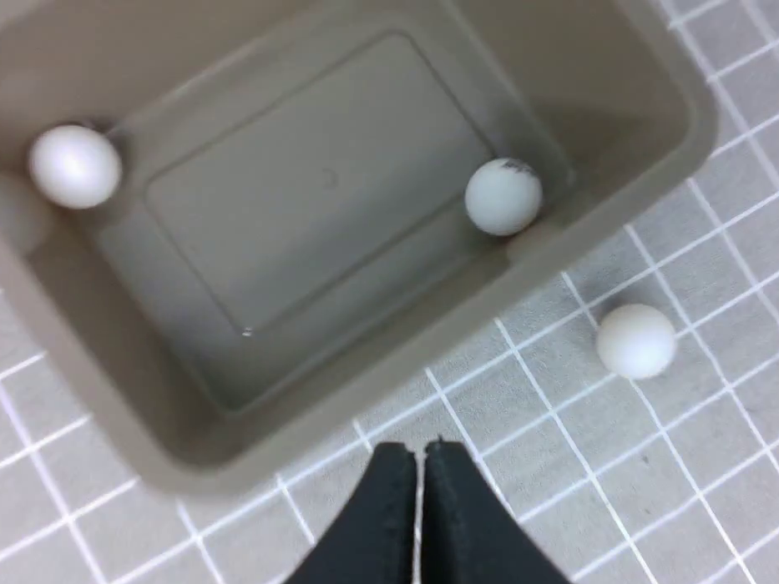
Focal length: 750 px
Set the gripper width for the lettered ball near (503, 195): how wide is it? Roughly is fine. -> 4cm
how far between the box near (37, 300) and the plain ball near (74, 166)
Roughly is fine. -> 9cm
